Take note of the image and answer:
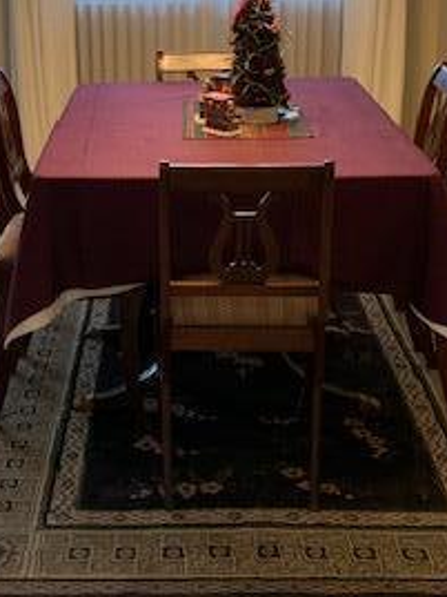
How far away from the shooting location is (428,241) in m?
2.75

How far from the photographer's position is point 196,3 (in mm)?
4885

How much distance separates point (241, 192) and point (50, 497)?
93 centimetres

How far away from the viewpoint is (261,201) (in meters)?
2.50

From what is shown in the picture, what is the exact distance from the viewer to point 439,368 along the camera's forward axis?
313cm

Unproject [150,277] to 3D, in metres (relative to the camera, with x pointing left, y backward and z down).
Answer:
(0.19, -2.73, -0.05)

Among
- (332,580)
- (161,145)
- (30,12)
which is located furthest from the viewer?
(30,12)

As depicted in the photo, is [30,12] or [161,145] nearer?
[161,145]

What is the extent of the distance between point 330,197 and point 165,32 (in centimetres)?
276

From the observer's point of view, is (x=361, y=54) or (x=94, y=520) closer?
(x=94, y=520)

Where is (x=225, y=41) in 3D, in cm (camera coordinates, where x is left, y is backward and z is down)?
(-1, -499, -119)

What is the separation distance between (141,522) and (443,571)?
696mm

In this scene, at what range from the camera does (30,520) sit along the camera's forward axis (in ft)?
8.59

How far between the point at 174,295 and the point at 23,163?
1.27 meters

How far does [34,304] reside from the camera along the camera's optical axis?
2.70 metres

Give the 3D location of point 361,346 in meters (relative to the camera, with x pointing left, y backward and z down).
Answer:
(-0.44, -3.56, 0.15)

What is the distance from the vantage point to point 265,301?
261 cm

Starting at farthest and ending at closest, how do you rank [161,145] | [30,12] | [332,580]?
[30,12] > [161,145] > [332,580]

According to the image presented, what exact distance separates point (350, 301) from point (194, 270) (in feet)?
4.28

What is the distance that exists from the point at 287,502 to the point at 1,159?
4.52 feet

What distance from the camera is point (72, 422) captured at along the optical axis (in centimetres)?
309

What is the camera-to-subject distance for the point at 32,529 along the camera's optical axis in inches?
102

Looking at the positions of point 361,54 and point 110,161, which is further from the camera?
point 361,54
